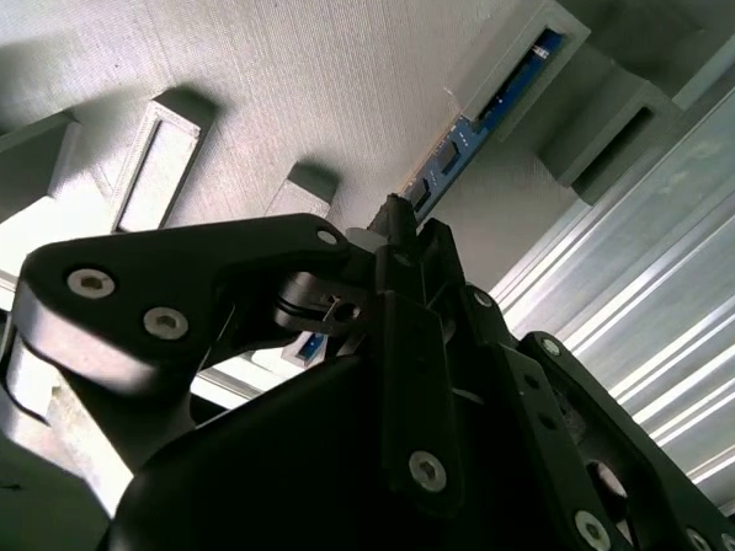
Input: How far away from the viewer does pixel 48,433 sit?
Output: Estimated at 8.0 cm.
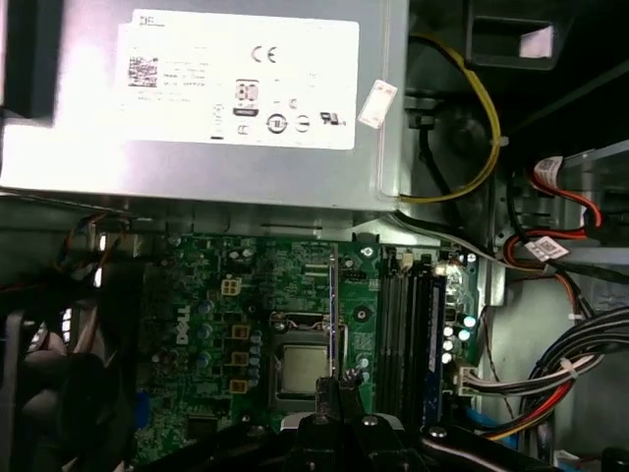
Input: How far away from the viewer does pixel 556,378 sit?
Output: Estimated at 21.6 cm.
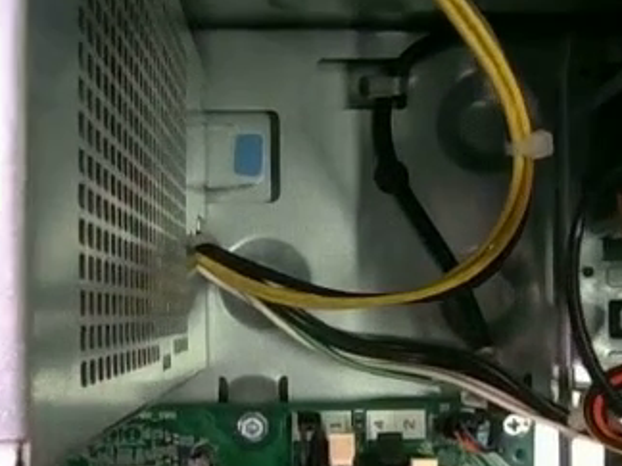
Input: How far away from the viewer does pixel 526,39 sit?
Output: Estimated at 22.6 cm.
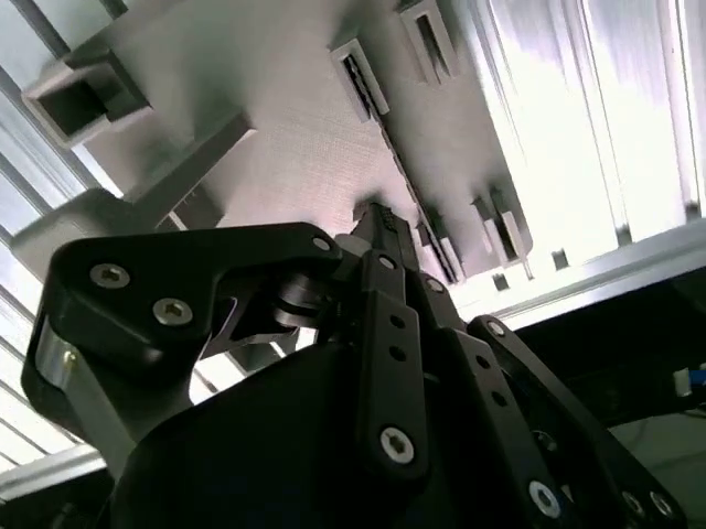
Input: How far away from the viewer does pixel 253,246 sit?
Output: Estimated at 10.4 cm.
